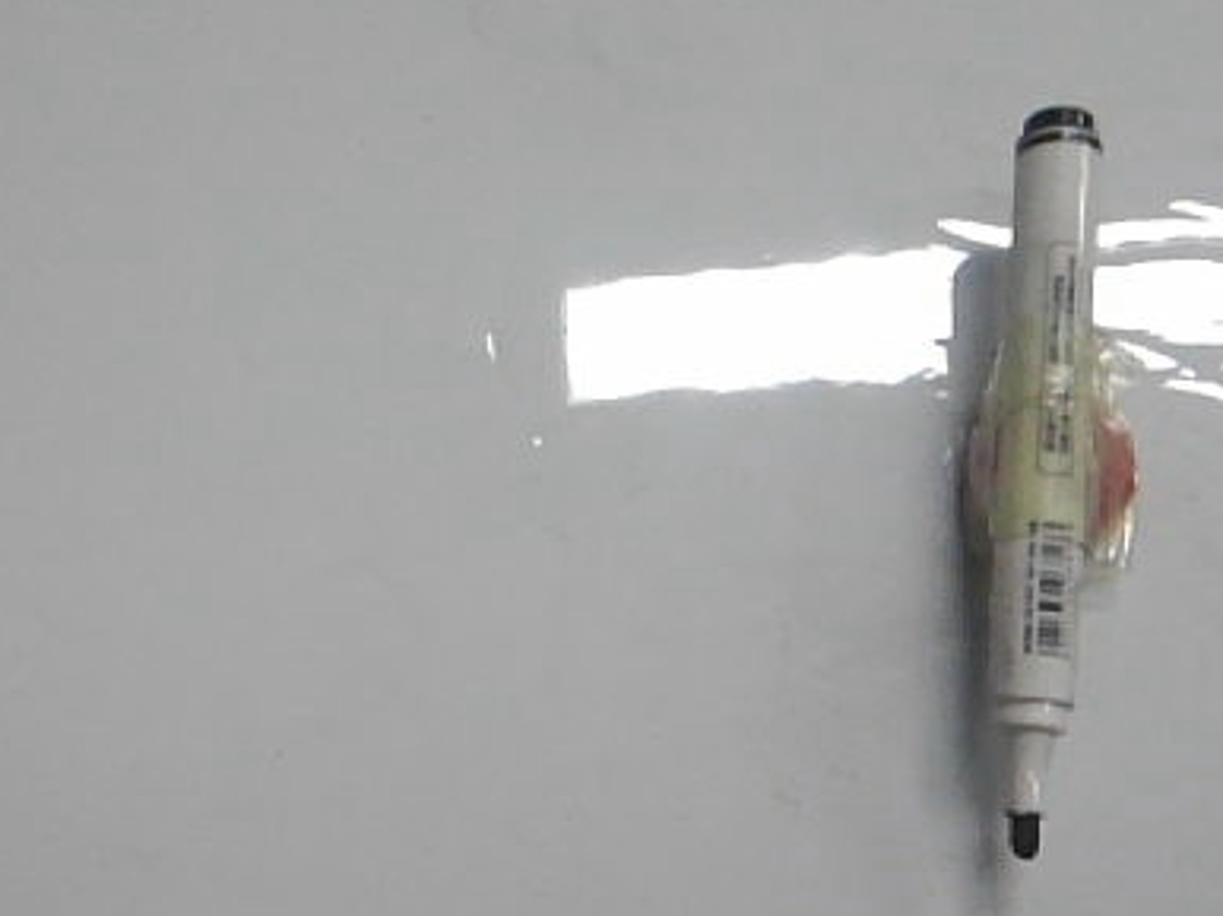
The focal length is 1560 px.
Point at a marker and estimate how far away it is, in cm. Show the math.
Pixel: (1040, 521)
Edges: (1033, 854), (1052, 109)
Span in the image = sqrt((1052 - 1033)**2 + (854 - 109)**2) = 745 px
Physical span ~ 13.4 cm
Depth = focal length * physical span / span in the image = 1560 * 13.4 / 745 = 28.1 cm
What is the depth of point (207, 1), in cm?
33.3
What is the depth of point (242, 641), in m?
0.292
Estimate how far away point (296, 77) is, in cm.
32.8
